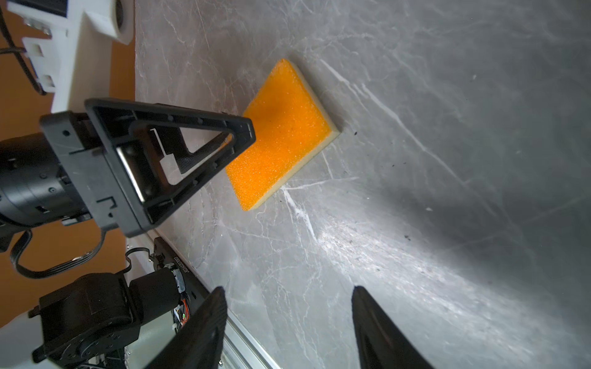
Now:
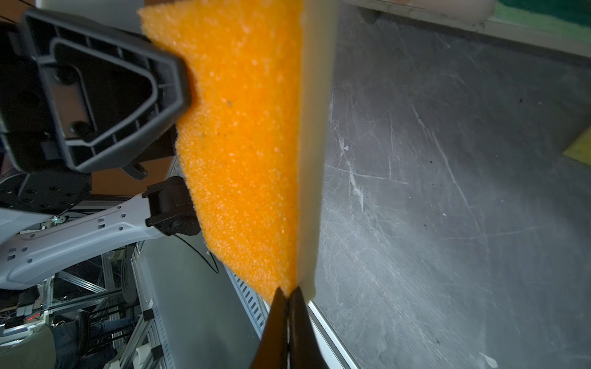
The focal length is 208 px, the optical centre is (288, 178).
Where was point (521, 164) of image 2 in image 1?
[526, 71]
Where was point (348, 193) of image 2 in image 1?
[291, 220]
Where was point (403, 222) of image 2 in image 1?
[373, 241]
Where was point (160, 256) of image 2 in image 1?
[143, 354]
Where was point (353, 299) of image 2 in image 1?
out of view
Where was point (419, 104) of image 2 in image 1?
[330, 54]
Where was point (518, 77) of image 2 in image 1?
out of view
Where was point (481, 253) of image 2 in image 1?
[521, 261]
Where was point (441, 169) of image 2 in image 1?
[396, 136]
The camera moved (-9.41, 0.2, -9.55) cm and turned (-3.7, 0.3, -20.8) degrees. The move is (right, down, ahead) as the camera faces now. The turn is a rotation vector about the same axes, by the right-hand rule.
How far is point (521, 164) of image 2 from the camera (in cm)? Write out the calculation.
In image 1: (526, 71)
Lens distortion: small, but non-square pixels can throw off triangulation
Depth ≈ 19.1 cm
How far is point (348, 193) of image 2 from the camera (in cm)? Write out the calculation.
In image 1: (291, 220)
Lens distortion: small
Without the rotation = (291, 220) rotated by (3.7, -0.3, 20.8) degrees = (277, 205)
Shift in x = 277 − 348 = -71 px
Pixels from centre = 277 − 288 = -11 px
Depth = (focal length × move right − pixels from centre × move ahead) / shift = (208 × (-9.41) − (-11) × (-9.55)) / (-71) = (-1957.28 − 105.05) / (-71) = -2062.33 / (-71) = 29.0 cm
